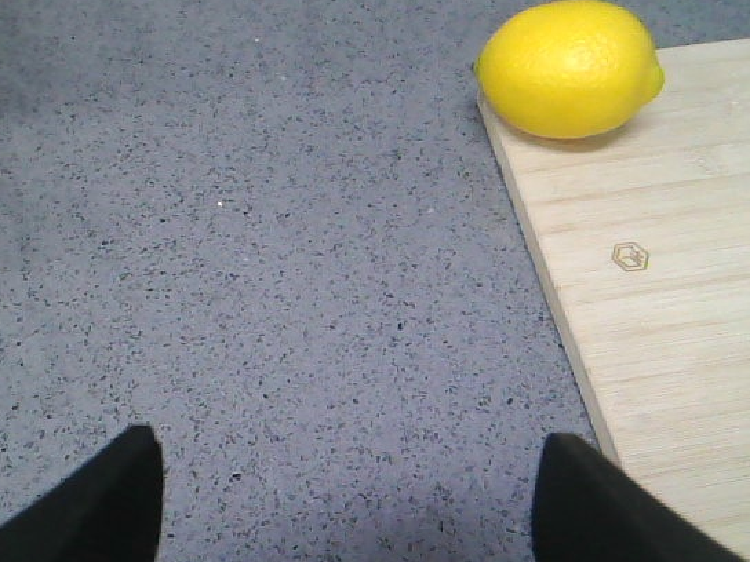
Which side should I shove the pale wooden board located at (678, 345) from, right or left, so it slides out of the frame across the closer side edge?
left
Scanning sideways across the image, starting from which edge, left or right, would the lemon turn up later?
left
